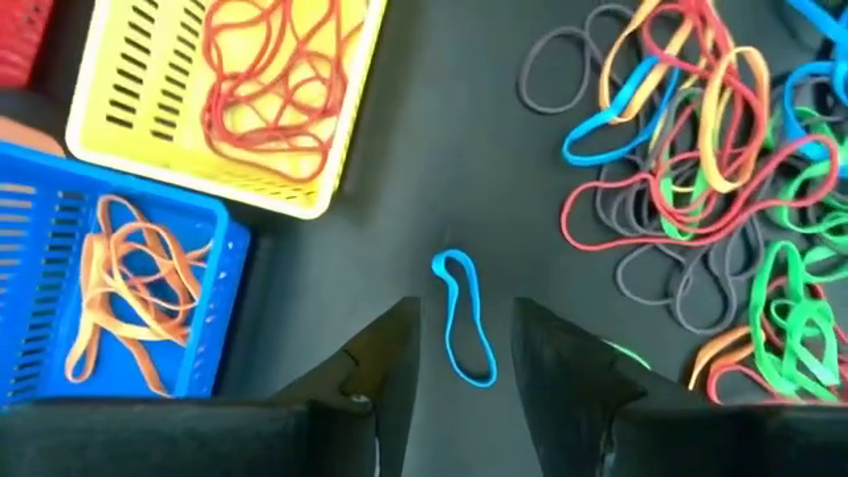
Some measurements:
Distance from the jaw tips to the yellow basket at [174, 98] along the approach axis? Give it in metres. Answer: Approx. 0.135 metres.
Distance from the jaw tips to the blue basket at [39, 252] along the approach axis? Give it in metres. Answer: Approx. 0.100 metres.
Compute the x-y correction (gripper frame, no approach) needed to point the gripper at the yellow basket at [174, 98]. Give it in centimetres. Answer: Left: 14.2 centimetres, up: 5.0 centimetres.
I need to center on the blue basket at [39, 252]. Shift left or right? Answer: Left.
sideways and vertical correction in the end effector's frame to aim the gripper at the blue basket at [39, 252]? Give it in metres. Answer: Left: 0.204 metres, down: 0.021 metres.
